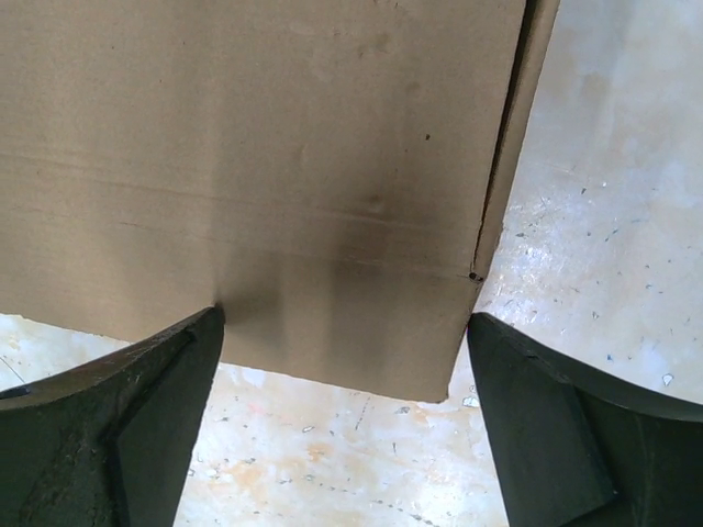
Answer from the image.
Prompt: Is my end effector aligned on the box seen at x=297, y=164 inside 2 centimeters? True or false?
Response: false

